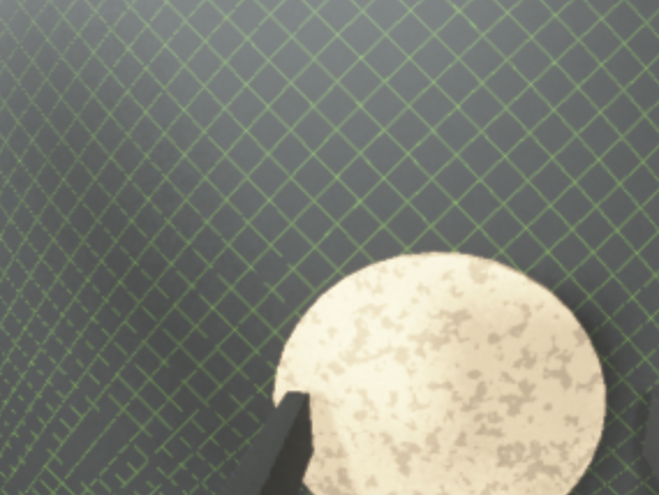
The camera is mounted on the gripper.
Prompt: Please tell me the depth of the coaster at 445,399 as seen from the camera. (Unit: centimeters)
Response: 14.2

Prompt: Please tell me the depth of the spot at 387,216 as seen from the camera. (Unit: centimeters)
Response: 14.0

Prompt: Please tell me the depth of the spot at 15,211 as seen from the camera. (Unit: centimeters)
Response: 16.2

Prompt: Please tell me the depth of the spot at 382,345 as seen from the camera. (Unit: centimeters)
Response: 14.3

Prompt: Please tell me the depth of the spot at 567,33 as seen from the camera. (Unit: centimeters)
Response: 12.2

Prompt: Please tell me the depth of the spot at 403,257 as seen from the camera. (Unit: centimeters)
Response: 13.9

